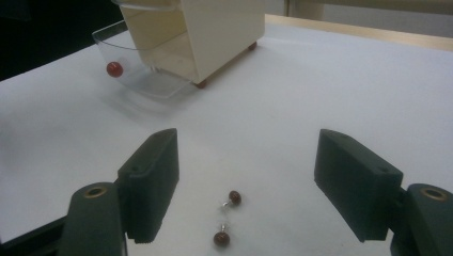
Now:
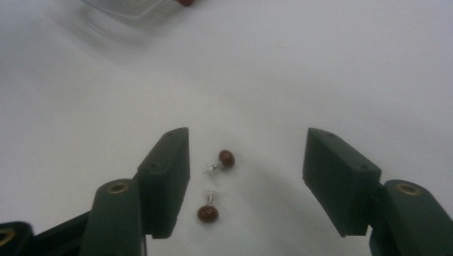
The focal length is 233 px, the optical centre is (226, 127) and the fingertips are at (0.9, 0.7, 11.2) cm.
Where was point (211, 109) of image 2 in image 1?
[221, 161]
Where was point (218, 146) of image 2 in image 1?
[228, 188]
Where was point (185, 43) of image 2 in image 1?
[200, 114]
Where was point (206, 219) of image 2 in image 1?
[221, 243]
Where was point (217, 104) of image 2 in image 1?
[226, 158]
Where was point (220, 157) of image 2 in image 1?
[230, 196]
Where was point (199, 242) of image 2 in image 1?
out of view
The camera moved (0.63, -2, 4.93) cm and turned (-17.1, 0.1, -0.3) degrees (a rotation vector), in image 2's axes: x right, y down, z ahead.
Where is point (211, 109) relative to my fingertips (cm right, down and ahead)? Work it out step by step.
Same point in image 1: (221, 161)
Lens distortion: small
Corrected for the turn = (221, 161) rotated by (17.1, -0.1, 0.3) degrees = (221, 91)
Shift in y = 91 - 109 = -18 px
Pixels from centre = 91 - 127 = -36 px
Depth = (focal length * move down - pixels from centre * move ahead) / shift = (233 * (-2) - (-36) * 4.93) / (-18) = (-466 - (-177.48)) / (-18) = -288.52 / (-18) = 16.0 cm
Right of the camera = (x - centre x) * depth / focal length = (211 - 226) * 16.0 / 233 = -1.0 cm
Down from the camera = (y - centre y) * depth / focal length = (109 - 127) * 16.0 / 233 = -1.2 cm
From the fingertips = (right, down, depth) - fingertips = (-1.0, -1.2, 16.0) - (0.9, 0.7, 11.2) = (-1.9, -1.9, 4.8) cm
Between the fingers? no
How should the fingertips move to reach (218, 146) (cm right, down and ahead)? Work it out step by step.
Same point in image 1: (228, 188)
Lens distortion: small
Corrected for the turn = (228, 188) rotated by (17.1, -0.1, 0.3) degrees = (227, 117)
Shift in y = 117 - 146 = -29 px
Pixels from centre = 117 - 127 = -10 px
Depth = (focal length * move down - pixels from centre * move ahead) / shift = (233 * (-2) - (-10) * 4.93) / (-29) = (-466 - (-49.3)) / (-29) = -416.7 / (-29) = 14.4 cm
Right of the camera = (x - centre x) * depth / focal length = (218 - 226) * 14.4 / 233 = -0.5 cm
Down from the camera = (y - centre y) * depth / focal length = (146 - 127) * 14.4 / 233 = 1.2 cm
From the fingertips = (right, down, depth) - fingertips = (-0.5, 1.2, 14.4) - (0.9, 0.7, 11.2) = (-1.4, 0.5, 3.2) cm
Between the fingers? no
